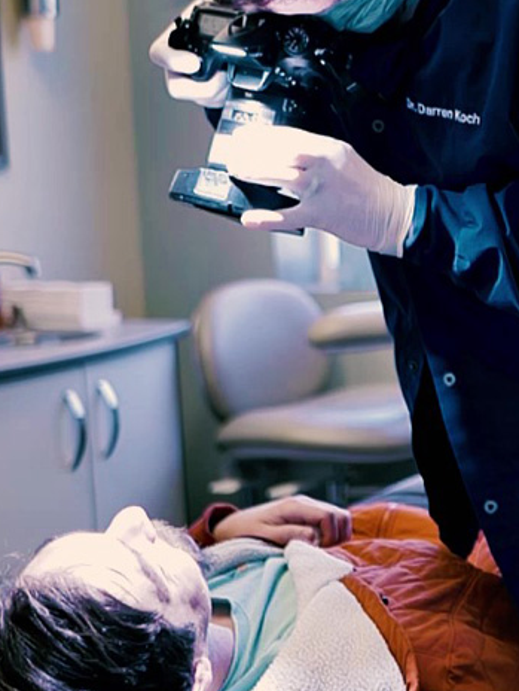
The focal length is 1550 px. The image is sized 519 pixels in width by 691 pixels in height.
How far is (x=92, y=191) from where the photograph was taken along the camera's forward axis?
382 centimetres

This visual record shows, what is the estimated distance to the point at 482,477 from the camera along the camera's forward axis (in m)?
1.50

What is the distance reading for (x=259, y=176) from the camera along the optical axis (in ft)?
4.79

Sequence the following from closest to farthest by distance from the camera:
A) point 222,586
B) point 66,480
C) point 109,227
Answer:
point 222,586, point 66,480, point 109,227

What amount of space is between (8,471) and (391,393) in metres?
0.95

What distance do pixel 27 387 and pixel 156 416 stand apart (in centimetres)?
50

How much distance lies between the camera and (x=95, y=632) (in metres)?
1.50

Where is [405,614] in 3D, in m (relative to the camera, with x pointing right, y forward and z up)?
(0.16, 1.72, -0.29)

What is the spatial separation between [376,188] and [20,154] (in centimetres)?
223

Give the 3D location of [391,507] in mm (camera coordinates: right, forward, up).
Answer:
(180, 2121, -219)

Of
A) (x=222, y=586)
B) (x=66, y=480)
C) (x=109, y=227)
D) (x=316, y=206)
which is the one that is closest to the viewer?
(x=316, y=206)

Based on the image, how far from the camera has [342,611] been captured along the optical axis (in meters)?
1.68

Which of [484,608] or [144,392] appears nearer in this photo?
[484,608]

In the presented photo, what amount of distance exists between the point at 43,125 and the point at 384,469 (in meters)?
1.13

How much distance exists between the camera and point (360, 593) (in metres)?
1.72

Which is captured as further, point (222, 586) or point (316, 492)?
point (316, 492)

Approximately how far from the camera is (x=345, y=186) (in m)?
1.43

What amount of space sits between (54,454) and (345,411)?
0.63 m

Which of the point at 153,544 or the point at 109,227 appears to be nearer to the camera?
the point at 153,544

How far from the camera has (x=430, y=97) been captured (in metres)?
1.48

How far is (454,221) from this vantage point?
55.8 inches

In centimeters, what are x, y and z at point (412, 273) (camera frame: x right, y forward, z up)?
(15, 154, 7)

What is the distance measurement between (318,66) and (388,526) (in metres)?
0.77
